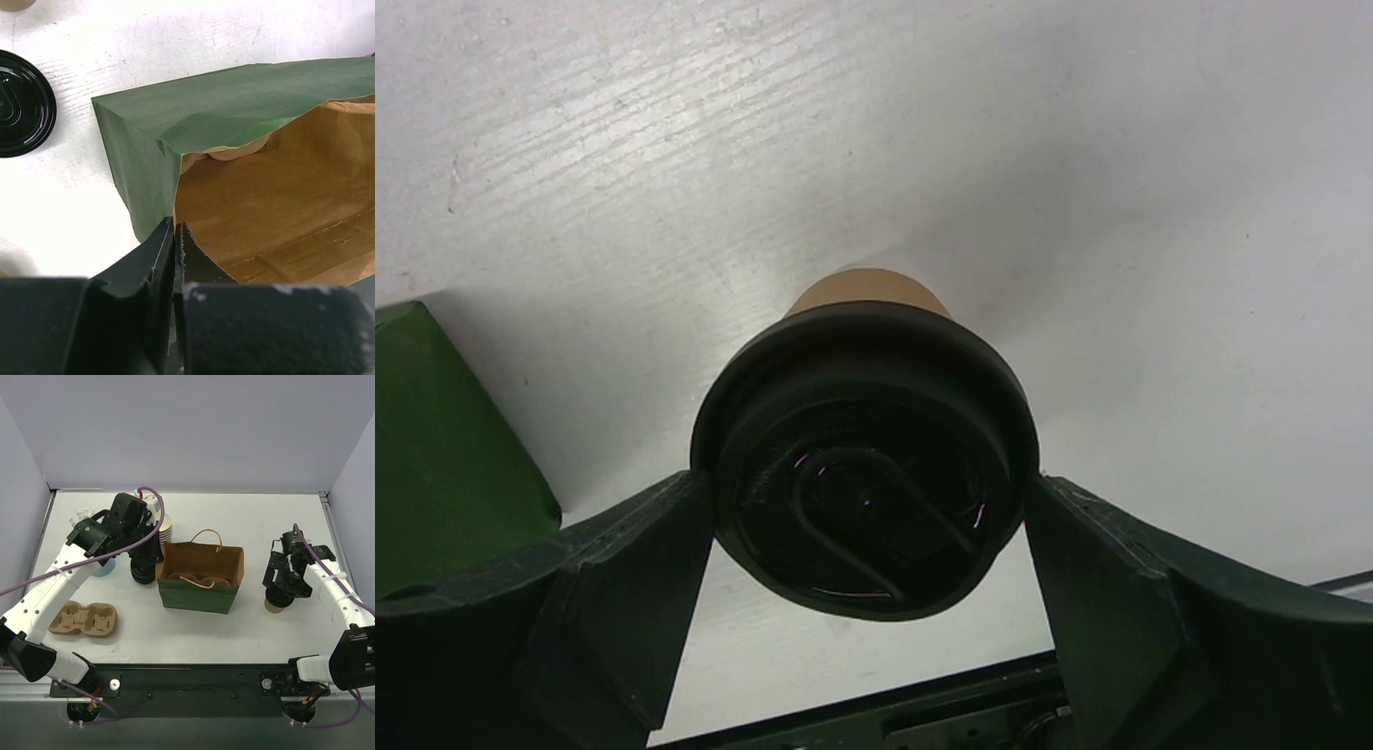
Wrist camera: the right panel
Question: how far left-right is the takeout coffee at (866, 471) relative to the hand
I need it in millimeters. Tell me briefly.
Answer: Best guess: 2 millimeters to the right.

